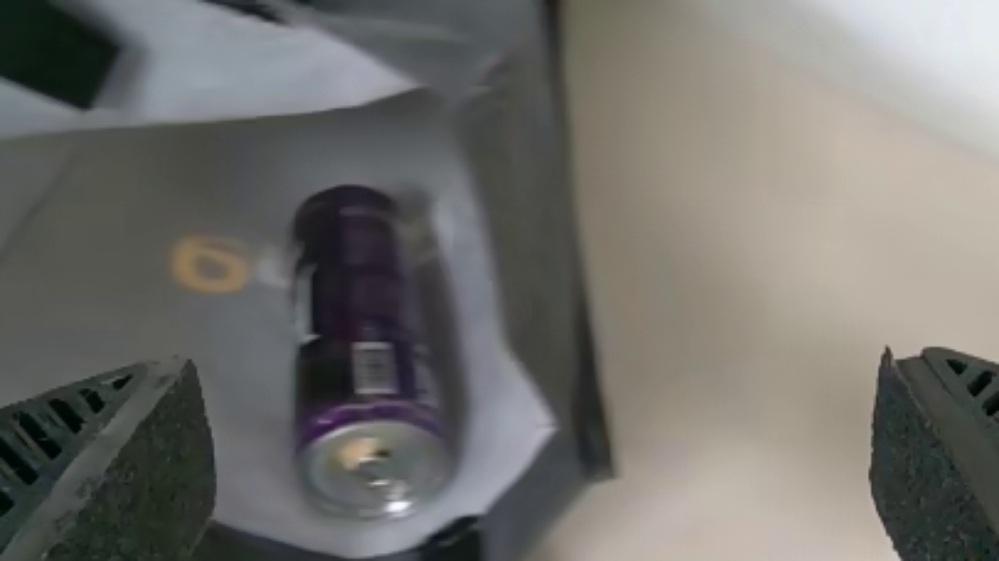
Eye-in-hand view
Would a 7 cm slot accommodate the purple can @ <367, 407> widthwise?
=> Yes.
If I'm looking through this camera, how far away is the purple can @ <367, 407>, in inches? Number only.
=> 13.6
